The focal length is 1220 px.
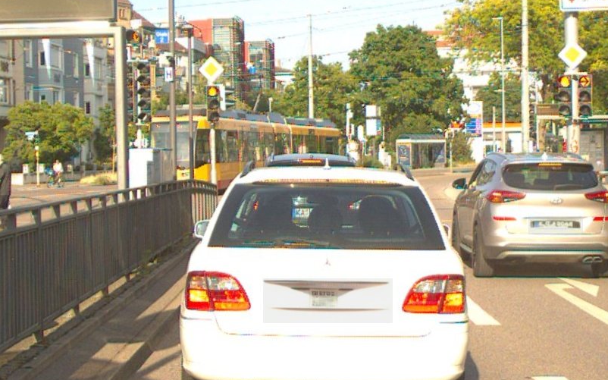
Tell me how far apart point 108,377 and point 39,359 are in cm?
51

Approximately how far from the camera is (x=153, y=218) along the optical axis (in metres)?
15.5

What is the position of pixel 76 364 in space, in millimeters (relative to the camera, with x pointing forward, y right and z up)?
(8453, -1553, -1131)

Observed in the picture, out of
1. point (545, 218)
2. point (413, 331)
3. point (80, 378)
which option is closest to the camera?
point (413, 331)

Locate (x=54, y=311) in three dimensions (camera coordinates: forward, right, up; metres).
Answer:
(9.36, -1.88, -0.87)

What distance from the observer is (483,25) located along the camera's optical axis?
73.9 m

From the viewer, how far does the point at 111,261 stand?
39.6 feet

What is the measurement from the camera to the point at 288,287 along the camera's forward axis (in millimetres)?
6725

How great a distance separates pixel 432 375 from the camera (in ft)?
22.3

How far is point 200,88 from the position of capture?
2817cm

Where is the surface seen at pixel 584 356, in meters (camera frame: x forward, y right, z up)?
(9.79, 2.26, -1.28)

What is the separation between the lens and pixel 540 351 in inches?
395

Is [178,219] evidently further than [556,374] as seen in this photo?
Yes

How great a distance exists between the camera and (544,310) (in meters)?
13.0

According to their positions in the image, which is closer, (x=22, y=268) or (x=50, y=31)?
(x=22, y=268)

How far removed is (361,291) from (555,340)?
4299 millimetres

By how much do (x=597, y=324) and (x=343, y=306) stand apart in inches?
209

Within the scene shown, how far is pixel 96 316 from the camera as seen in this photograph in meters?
10.4

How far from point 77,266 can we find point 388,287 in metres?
4.24

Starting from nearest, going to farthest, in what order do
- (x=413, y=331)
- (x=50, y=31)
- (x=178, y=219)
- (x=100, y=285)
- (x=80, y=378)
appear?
(x=413, y=331) < (x=80, y=378) < (x=100, y=285) < (x=50, y=31) < (x=178, y=219)

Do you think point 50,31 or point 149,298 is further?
point 50,31

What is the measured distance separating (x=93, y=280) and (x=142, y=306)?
0.95 meters

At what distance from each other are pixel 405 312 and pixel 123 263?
6397 millimetres
